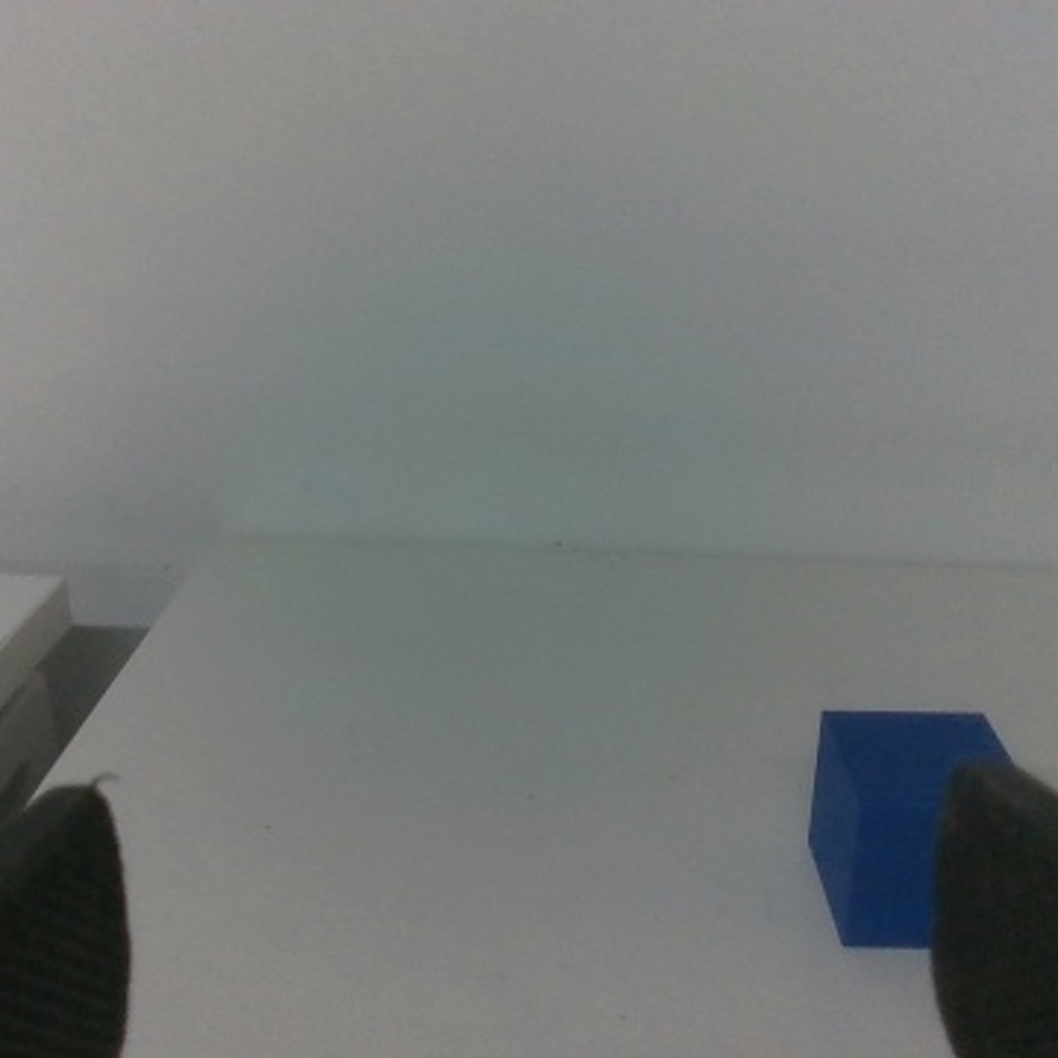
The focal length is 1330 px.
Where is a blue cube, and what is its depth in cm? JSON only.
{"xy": [891, 753], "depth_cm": 40.2}
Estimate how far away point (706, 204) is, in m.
0.581
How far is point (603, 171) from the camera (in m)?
0.580
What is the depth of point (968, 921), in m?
0.112
